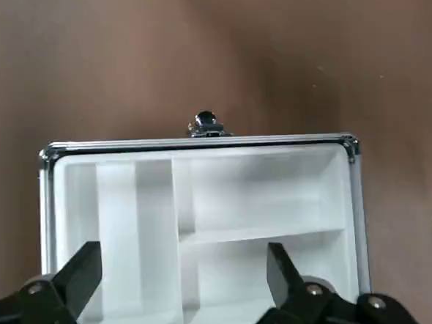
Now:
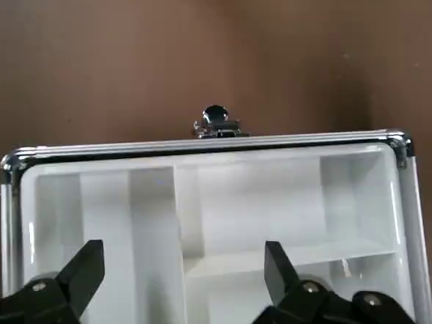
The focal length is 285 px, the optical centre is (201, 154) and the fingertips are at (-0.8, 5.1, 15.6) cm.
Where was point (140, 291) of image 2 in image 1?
[144, 258]
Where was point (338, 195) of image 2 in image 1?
[303, 183]
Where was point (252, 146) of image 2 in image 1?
[234, 144]
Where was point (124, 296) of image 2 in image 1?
[131, 264]
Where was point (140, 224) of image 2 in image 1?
[144, 204]
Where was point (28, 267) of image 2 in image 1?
[60, 241]
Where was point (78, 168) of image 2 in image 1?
[97, 159]
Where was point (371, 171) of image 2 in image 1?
[328, 166]
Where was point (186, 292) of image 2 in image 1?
[180, 261]
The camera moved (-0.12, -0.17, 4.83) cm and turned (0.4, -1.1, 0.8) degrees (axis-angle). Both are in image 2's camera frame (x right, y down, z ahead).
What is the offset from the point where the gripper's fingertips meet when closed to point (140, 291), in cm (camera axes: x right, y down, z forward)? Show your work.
In image 1: (144, 258)
Lens distortion: small
With the camera's turn undone = (144, 258) rotated by (-0.4, 1.1, -0.8) degrees = (151, 261)
Shift in y = 261 − 291 = -30 px
Pixels from centre = 261 − 154 = 107 px
Depth = (focal length × move down − pixels from centre × move ahead) ÷ shift = (285 × (-0.17) − 107 × 4.83) ÷ (-30) = (-48.45 − 516.81) ÷ (-30) = -565.26 ÷ (-30) = 18.8 cm
Right of the camera = (x − centre x) × depth ÷ focal length = (140 − 201) × 18.8 ÷ 285 = -4.0 cm
Down from the camera = (y − centre y) × depth ÷ focal length = (291 − 154) × 18.8 ÷ 285 = 9.0 cm
From the fingertips = (right, down, depth) − fingertips = (-4.0, 9.0, 18.8) − (-0.8, 5.1, 15.6) = (-3.2, 3.9, 3.2) cm
Between the fingers? no
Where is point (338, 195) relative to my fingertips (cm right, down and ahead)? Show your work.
In image 1: (303, 183)
Lens distortion: small
With the camera's turn undone = (303, 183) rotated by (-0.4, 1.1, -0.8) degrees = (310, 184)
Shift in x = 310 − 338 = -28 px
Pixels from centre = 310 − 201 = 109 px
Depth = (focal length × move right − pixels from centre × move ahead) ÷ shift = (285 × (-0.12) − 109 × 4.83) ÷ (-28) = (-34.2 − 526.47) ÷ (-28) = -560.67 ÷ (-28) = 20.0 cm
Right of the camera = (x − centre x) × depth ÷ focal length = (338 − 201) × 20.0 ÷ 285 = 9.6 cm
Down from the camera = (y − centre y) × depth ÷ focal length = (195 − 154) × 20.0 ÷ 285 = 2.9 cm
From the fingertips = (right, down, depth) − fingertips = (9.6, 2.9, 20.0) − (-0.8, 5.1, 15.6) = (10.4, -2.2, 4.4) cm
Between the fingers? no
